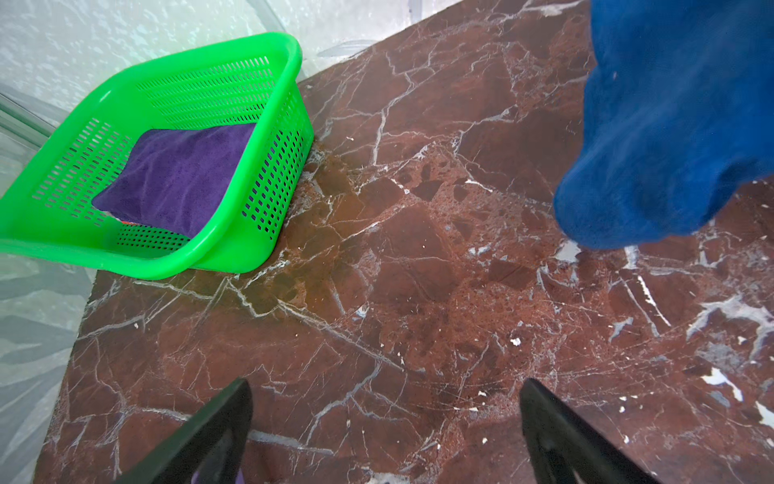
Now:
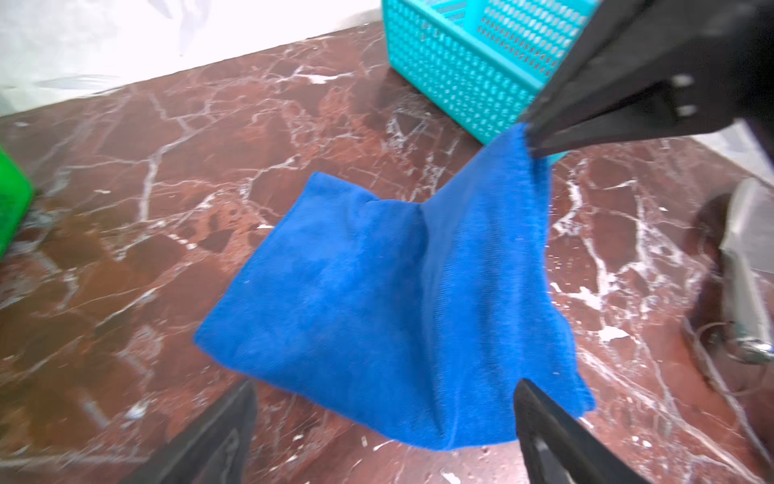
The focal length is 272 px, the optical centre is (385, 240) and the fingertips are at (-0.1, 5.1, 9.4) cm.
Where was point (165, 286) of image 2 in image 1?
[385, 221]
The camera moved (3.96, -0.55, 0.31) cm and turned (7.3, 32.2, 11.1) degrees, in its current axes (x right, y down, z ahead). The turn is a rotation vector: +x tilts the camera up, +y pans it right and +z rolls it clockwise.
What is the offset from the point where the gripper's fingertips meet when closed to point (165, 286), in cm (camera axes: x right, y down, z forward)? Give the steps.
Same point in image 1: (385, 221)
Lens distortion: small
Without the rotation = (385, 221) rotated by (-7.3, -32.2, -11.1) degrees = (214, 274)
Disparity in x = 214 - 165 = 49 px
Pixels from centre = 214 - 385 = -171 px
Depth = (focal length * move right - pixels from centre * move ahead) / disparity = (272 * 3.96 - (-171) * 0.31) / 49 = (1077.12 - (-53.01)) / 49 = 1130.13 / 49 = 23.1 cm
Right of the camera: about -18.7 cm
Down from the camera: about 3.6 cm
From the fingertips = (right, down, depth) - fingertips = (-18.7, 3.6, 23.1) - (-0.1, 5.1, 9.4) = (-18.6, -1.5, 13.7) cm
If I closed now, would that point be between the fingertips? no
